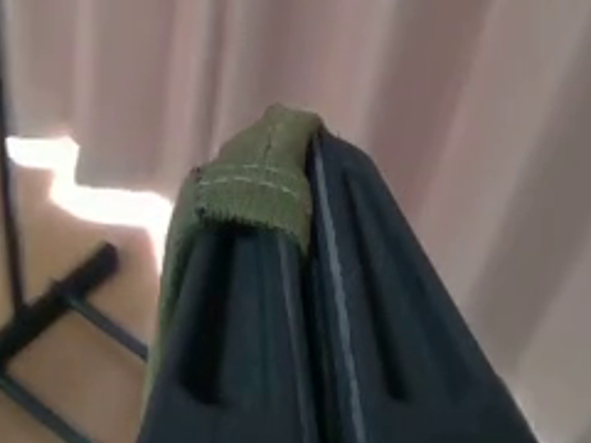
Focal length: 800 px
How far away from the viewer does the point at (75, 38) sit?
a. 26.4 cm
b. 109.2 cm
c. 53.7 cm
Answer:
b. 109.2 cm
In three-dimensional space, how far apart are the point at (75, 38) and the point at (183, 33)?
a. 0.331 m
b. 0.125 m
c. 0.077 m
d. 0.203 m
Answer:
d. 0.203 m
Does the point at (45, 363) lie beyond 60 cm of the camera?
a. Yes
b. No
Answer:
a. Yes
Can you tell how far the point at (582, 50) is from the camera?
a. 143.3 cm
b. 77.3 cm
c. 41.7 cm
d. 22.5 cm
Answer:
b. 77.3 cm
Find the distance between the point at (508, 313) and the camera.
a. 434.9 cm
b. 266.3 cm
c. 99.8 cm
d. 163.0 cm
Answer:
c. 99.8 cm
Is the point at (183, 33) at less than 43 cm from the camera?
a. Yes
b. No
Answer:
b. No
